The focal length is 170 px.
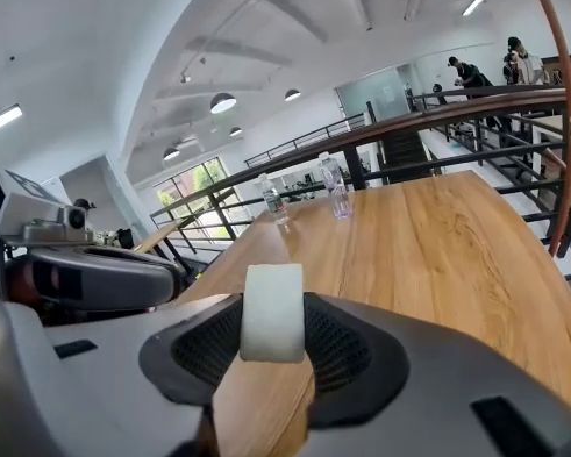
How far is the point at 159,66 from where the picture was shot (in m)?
0.826

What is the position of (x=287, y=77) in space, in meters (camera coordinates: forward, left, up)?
(3.943, -0.117, 4.251)

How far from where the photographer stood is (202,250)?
2.468 meters

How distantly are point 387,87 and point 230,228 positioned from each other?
5.608 meters

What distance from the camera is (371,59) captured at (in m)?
3.215

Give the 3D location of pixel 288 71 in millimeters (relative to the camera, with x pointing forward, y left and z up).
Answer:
(3818, -153, 4359)

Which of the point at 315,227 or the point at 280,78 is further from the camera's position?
the point at 280,78

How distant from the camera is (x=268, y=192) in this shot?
66.4 cm

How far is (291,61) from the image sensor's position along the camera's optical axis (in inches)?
138.98

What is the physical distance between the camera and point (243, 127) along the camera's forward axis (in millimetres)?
5393

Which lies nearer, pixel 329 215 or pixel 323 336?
pixel 323 336

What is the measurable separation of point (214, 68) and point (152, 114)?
1794 mm

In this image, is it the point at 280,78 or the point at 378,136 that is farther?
the point at 280,78

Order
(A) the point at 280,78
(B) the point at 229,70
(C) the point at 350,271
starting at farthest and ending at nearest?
(A) the point at 280,78, (B) the point at 229,70, (C) the point at 350,271

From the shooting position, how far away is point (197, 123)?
4.362 meters

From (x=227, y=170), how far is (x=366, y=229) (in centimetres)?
607.7

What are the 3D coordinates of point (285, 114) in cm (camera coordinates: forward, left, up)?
(489.7, -3.2, 359.8)

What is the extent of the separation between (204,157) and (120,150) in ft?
11.559

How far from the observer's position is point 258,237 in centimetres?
72.1

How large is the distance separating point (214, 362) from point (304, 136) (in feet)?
18.643

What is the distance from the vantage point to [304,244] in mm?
557

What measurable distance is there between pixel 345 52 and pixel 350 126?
2.069m

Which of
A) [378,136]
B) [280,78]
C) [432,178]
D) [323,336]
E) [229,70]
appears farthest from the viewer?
[280,78]
